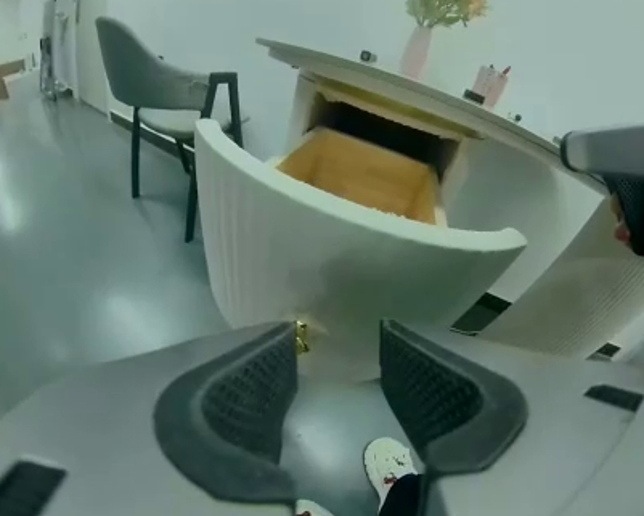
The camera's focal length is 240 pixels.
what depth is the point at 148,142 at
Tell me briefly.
Maybe 145.8cm.

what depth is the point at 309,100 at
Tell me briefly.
Maybe 34.3cm.

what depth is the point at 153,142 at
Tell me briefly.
Maybe 144.1cm.

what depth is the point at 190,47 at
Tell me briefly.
Maybe 88.1cm.

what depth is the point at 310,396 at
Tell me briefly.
Maybe 71.8cm.

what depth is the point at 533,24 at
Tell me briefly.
Maybe 36.0cm.

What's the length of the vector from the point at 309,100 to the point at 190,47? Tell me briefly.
Looks like 117.3cm.

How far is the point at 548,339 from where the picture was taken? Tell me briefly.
The point at 548,339 sits about 53.9cm away.

